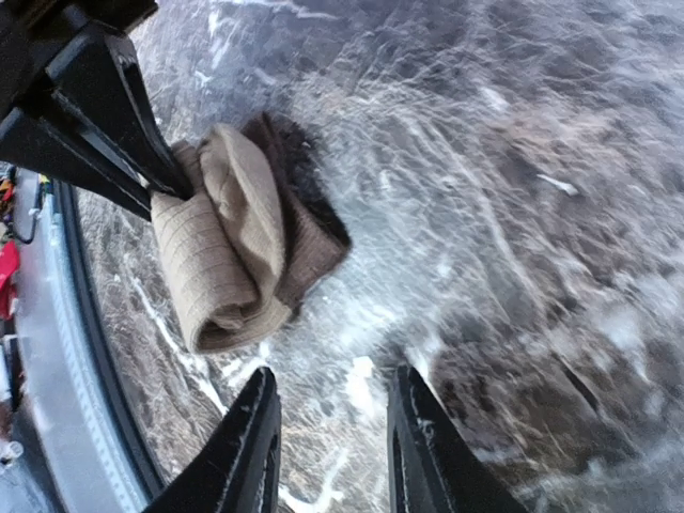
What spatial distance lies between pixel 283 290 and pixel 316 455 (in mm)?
63

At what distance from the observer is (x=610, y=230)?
0.237ft

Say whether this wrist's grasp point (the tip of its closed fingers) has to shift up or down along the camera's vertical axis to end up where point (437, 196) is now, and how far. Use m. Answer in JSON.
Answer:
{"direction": "up", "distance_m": 0.047}

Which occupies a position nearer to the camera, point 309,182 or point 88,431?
point 309,182

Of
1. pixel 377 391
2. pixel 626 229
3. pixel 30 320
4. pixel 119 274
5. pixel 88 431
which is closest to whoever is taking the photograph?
pixel 626 229

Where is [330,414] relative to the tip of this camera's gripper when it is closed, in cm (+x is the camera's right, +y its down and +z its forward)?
(-0.1, 2.4, 3.8)

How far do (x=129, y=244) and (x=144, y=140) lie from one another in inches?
4.66

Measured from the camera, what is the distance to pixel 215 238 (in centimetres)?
12.0

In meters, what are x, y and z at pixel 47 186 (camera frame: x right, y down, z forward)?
(-0.344, -0.087, 0.347)

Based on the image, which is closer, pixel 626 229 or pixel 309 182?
pixel 626 229

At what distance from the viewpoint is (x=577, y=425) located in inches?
2.93

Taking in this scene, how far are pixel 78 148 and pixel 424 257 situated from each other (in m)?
0.113

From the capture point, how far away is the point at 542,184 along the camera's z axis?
0.270ft

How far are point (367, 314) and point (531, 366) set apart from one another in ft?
0.168

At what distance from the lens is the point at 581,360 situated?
0.076 m

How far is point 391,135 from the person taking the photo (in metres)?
0.107

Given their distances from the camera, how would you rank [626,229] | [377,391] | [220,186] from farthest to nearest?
1. [220,186]
2. [377,391]
3. [626,229]

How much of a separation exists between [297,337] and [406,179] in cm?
6.5

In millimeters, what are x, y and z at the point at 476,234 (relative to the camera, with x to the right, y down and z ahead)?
(39, -6, 93)

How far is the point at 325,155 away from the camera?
0.395 ft

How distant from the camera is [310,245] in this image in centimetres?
11.7

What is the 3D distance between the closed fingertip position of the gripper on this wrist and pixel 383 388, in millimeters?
33

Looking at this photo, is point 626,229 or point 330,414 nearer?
point 626,229

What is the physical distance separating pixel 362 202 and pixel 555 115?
6.3 centimetres

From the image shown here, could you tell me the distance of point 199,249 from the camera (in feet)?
0.382

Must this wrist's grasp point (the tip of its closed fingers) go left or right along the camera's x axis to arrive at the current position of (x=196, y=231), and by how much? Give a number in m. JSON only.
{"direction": "left", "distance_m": 0.047}

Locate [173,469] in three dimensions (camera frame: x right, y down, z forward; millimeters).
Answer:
(-95, 128, 182)
